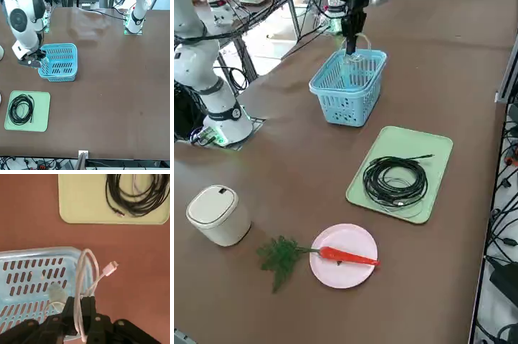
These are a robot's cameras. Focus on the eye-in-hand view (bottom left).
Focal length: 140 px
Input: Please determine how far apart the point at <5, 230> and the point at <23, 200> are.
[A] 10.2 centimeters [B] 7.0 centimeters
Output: A
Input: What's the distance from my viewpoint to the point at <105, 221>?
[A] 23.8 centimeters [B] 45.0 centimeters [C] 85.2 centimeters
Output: B
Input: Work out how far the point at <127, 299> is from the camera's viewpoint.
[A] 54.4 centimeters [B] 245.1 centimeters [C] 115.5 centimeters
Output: A
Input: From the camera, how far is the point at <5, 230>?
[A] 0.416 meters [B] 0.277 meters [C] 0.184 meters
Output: A
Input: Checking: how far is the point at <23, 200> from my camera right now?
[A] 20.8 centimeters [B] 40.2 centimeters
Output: B
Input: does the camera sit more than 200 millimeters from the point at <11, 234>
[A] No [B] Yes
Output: B
